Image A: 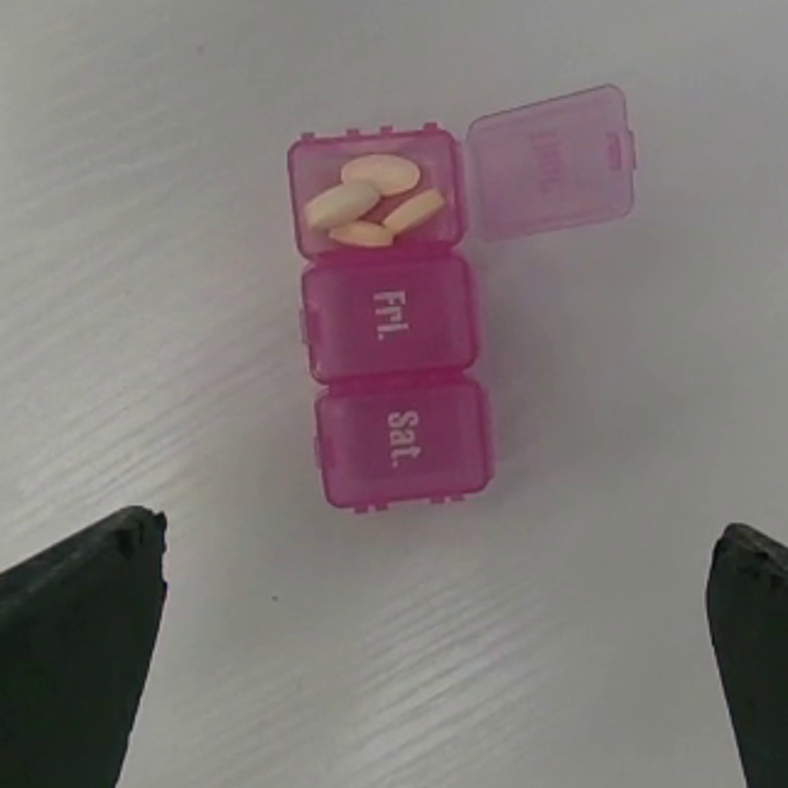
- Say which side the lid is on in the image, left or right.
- Right.
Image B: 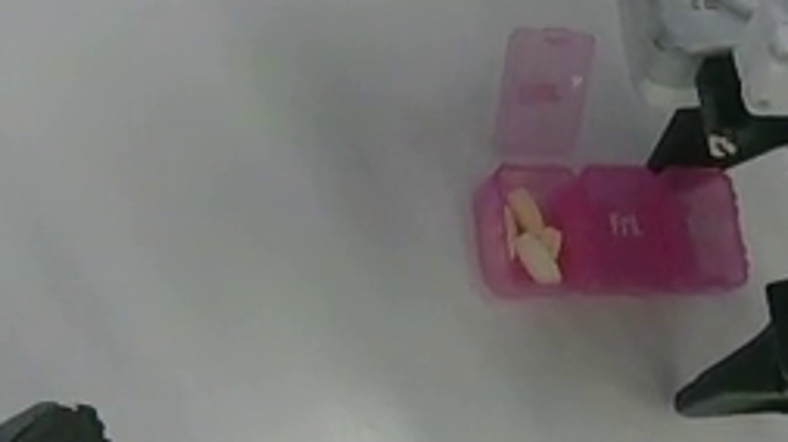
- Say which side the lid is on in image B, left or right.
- Right.
